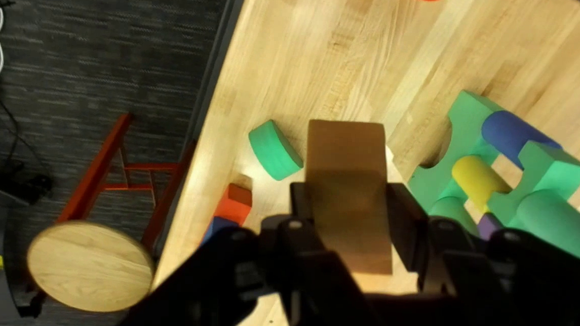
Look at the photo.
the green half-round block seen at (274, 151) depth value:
46 centimetres.
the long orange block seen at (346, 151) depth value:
18 centimetres.
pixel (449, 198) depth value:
46 centimetres.
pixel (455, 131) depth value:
47 centimetres.
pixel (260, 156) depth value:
46 centimetres.
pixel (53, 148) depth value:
150 centimetres.
